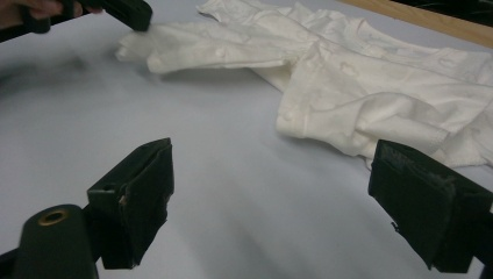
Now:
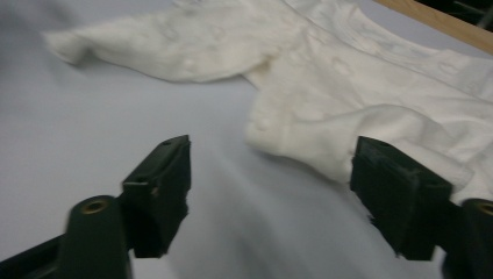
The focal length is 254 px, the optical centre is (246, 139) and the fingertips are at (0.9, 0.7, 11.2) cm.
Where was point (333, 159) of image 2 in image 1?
[344, 136]
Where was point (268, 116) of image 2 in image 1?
[291, 110]
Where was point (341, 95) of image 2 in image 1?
[348, 90]
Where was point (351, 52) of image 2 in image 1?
[356, 57]
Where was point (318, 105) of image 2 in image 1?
[330, 98]
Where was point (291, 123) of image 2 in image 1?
[309, 113]
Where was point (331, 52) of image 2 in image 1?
[339, 59]
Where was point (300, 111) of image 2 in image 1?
[316, 104]
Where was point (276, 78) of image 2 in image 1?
[295, 82]
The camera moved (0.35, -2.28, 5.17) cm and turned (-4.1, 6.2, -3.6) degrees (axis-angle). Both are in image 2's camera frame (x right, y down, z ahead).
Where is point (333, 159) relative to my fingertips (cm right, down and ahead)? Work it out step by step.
In image 1: (344, 136)
Lens distortion: small
With the camera's turn undone = (344, 136) rotated by (4.1, -6.2, 3.6) degrees = (314, 123)
Disparity in y = 123 - 159 = -36 px
Pixels from centre = 123 - 139 = -16 px
Depth = (focal length * move down - pixels from centre * move ahead) / disparity = (254 * (-2.28) - (-16) * 5.17) / (-36) = (-579.12 - (-82.72)) / (-36) = -496.4 / (-36) = 13.8 cm
Right of the camera = (x - centre x) * depth / focal length = (333 - 246) * 13.8 / 254 = 4.7 cm
Down from the camera = (y - centre y) * depth / focal length = (159 - 139) * 13.8 / 254 = 1.1 cm
From the fingertips = (right, down, depth) - fingertips = (4.7, 1.1, 13.8) - (0.9, 0.7, 11.2) = (3.8, 0.4, 2.6) cm
Between the fingers? no
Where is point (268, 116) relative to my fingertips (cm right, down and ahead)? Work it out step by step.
In image 1: (291, 110)
Lens distortion: small
With the camera's turn undone = (291, 110) rotated by (4.1, -6.2, 3.6) degrees = (266, 94)
Disparity in y = 94 - 116 = -22 px
Pixels from centre = 94 - 139 = -45 px
Depth = (focal length * move down - pixels from centre * move ahead) / disparity = (254 * (-2.28) - (-45) * 5.17) / (-22) = (-579.12 - (-232.65)) / (-22) = -346.47 / (-22) = 15.7 cm
Right of the camera = (x - centre x) * depth / focal length = (268 - 246) * 15.7 / 254 = 1.4 cm
Down from the camera = (y - centre y) * depth / focal length = (116 - 139) * 15.7 / 254 = -1.4 cm
From the fingertips = (right, down, depth) - fingertips = (1.4, -1.4, 15.7) - (0.9, 0.7, 11.2) = (0.5, -2.1, 4.5) cm
Between the fingers? no
